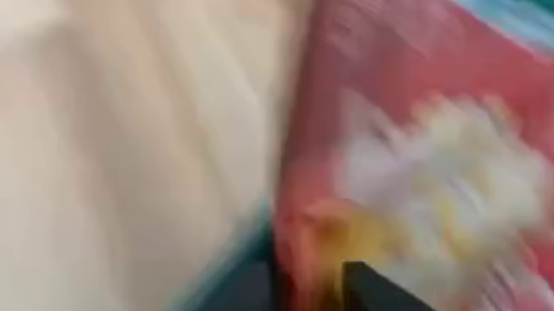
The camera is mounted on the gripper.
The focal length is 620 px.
pixel of the red popcorn bag = (486,231)
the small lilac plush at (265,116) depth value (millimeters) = No small lilac plush in this image
the spot at (94,140) observed depth (millimeters) = 252
